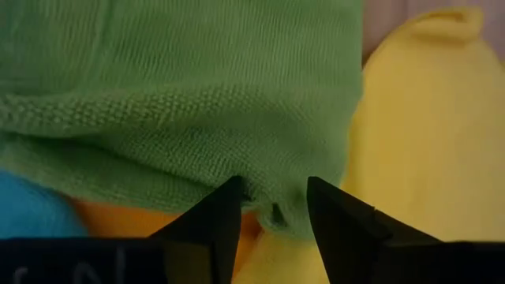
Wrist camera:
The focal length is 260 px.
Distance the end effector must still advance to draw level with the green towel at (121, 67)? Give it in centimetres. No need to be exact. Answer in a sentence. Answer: Moving straight along its axis, the tool tip reaches the level of the green towel at (121, 67) after 2 cm.
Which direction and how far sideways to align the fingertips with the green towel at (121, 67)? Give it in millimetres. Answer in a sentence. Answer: To line the gripper up with the green towel at (121, 67), it needs to move 68 mm to the left.
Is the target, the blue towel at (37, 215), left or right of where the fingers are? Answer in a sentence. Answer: To line up with the blue towel at (37, 215), the gripper must shift left.
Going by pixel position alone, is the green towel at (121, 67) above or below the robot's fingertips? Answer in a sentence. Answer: The green towel at (121, 67) appears above the robot's fingertips in the camera image.
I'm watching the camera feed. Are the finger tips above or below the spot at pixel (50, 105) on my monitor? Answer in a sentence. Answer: In the photo, the finger tips are below the spot at pixel (50, 105).
